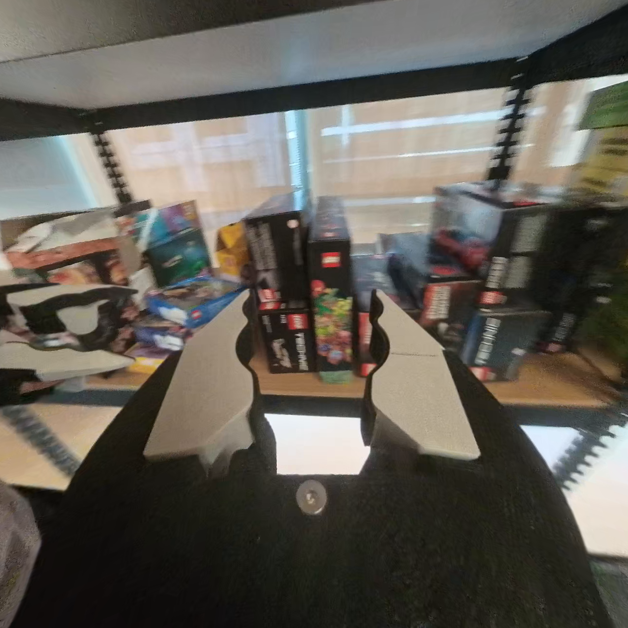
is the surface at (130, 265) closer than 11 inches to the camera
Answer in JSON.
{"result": false}
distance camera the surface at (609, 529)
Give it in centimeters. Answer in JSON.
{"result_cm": 71}
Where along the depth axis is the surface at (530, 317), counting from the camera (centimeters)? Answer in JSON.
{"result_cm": 38}
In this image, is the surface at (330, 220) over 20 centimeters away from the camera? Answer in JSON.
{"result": true}
